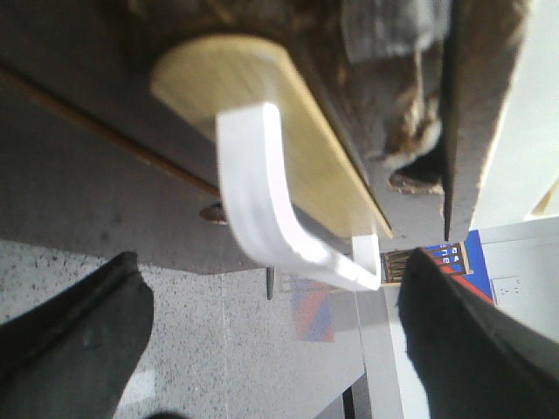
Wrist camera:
### I want to know how far point (14,287) is from the camera.
Around 20.2cm.

### Depth check: which is nearer the camera, point (167,57) or point (5,168)?
Should be point (167,57).

### Of point (141,262) and point (165,61), which is a longer way from the camera?
Looks like point (141,262).

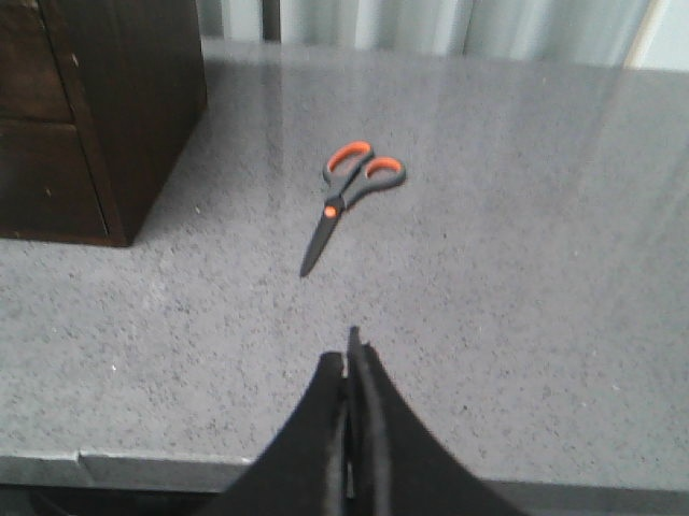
### I want to know how far point (495,286) is from the camera.
Around 42.7cm.

### Depth check: which is nearer the camera, point (401,405) or point (37,176)?
Should be point (401,405).

### Of point (388,407) and point (194,409), which is a longer way from the camera?
Looks like point (194,409).

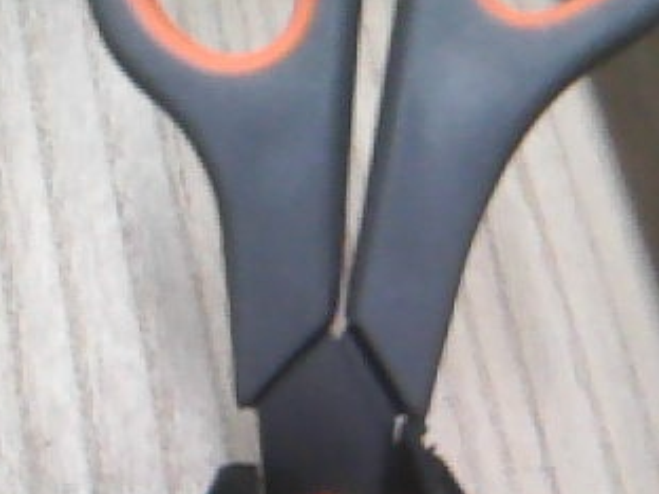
### I want to know how far point (87,397) is from the camera.
Around 19.2cm.

### Depth check: which is nearer the camera, point (391,349) or point (653,229)?
Should be point (391,349).

### Of point (393,431) and point (619,368), which is a longer way from the camera?
Looks like point (619,368).

